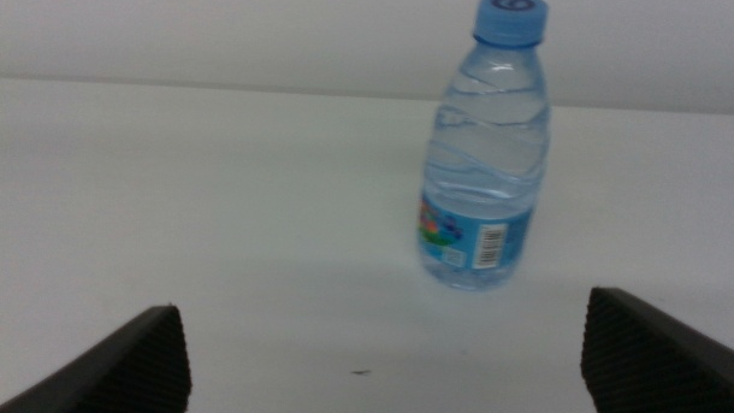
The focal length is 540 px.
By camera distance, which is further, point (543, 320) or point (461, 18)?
point (461, 18)

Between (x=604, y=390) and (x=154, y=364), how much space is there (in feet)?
0.290

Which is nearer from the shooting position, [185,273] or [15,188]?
[185,273]

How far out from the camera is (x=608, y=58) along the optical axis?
1.845 ft

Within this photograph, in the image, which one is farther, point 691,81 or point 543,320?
point 691,81

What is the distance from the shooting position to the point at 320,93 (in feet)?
2.003

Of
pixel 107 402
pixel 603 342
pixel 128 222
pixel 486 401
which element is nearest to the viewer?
pixel 107 402

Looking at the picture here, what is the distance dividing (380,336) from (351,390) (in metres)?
0.039

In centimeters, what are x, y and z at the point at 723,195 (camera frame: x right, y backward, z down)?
(28.2, -43.3, -0.9)

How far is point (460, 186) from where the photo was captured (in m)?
0.286

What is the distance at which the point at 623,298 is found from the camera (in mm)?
108

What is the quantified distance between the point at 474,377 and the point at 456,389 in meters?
0.014

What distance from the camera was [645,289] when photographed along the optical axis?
1.164 ft

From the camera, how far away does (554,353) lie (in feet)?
1.047

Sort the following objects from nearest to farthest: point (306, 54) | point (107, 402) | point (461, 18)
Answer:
1. point (107, 402)
2. point (461, 18)
3. point (306, 54)

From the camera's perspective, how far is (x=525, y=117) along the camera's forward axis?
26.8 centimetres

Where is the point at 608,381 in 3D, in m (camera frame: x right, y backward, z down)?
(0.048, -0.109, 0.035)

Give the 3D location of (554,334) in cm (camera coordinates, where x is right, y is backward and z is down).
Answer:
(11.1, -32.4, 7.5)

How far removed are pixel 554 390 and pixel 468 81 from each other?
6.87 inches

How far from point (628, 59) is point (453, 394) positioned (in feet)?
1.406

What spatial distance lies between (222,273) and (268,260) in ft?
0.101

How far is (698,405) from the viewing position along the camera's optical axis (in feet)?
0.266

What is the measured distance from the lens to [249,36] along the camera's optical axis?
575 millimetres
